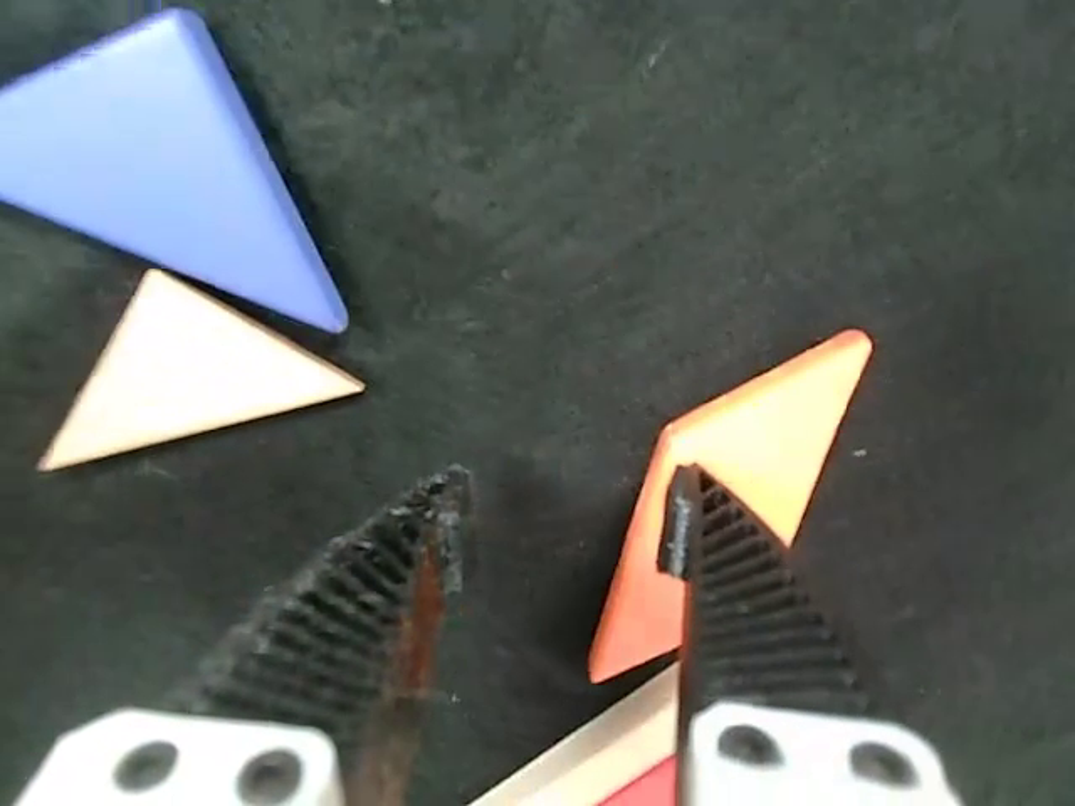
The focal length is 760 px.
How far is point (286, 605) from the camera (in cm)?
9.6
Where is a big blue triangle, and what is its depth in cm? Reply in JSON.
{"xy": [167, 160], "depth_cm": 10.7}
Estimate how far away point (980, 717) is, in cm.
15.6
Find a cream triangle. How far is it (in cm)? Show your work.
Position in the image: (185, 376)
Edges: (162, 271), (203, 433)
Apparent span = sqrt((203 - 162)**2 + (433 - 271)**2) = 167 px
Physical span ~ 2.6 cm
Distance = focal length * physical span / apparent span = 760 * 2.6 / 167 = 11.8 cm
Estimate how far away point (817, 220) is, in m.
0.12
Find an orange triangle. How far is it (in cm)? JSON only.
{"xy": [758, 445], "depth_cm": 13.0}
